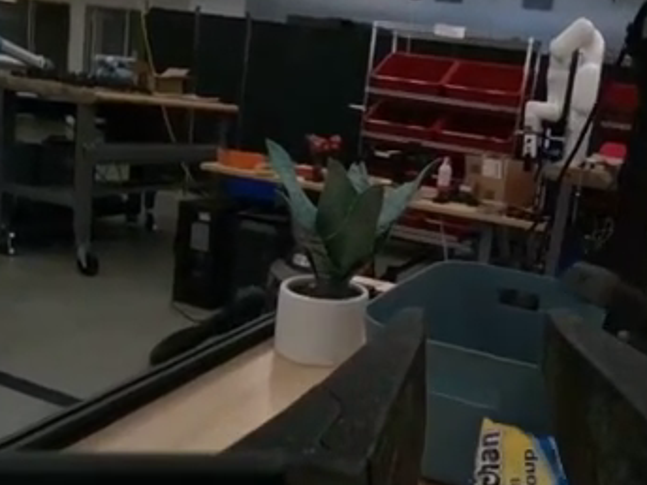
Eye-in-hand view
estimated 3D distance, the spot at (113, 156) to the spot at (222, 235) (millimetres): 1131
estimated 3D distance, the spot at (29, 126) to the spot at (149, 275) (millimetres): 1177
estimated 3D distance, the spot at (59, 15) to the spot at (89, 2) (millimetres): 298
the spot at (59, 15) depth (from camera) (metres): 5.27
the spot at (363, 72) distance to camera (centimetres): 427
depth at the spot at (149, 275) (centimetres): 378
